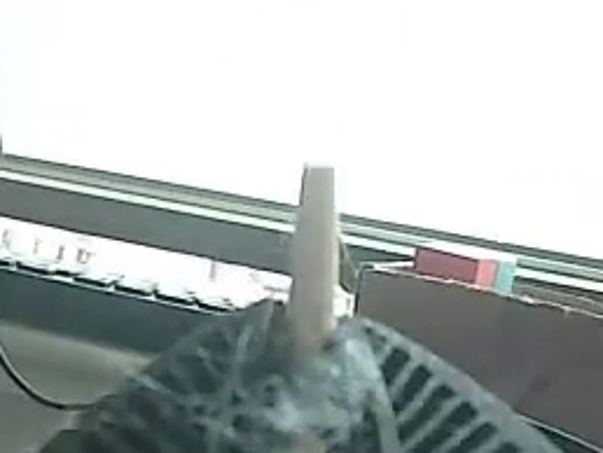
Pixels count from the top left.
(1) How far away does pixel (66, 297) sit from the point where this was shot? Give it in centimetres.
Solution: It's about 46.5 cm away.
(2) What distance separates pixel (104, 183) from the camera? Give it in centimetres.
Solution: Around 87.3 cm.
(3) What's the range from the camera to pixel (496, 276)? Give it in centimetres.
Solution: 45.4 cm, roughly.
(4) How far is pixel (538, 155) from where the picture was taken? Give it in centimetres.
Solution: The camera is 75.3 cm from pixel (538, 155).
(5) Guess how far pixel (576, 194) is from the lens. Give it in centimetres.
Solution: 75.2 cm.
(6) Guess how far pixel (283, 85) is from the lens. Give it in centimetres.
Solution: Estimated at 80.1 cm.
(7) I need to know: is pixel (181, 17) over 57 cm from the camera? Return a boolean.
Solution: true
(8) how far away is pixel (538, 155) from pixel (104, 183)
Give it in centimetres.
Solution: Around 35.4 cm, point to point.
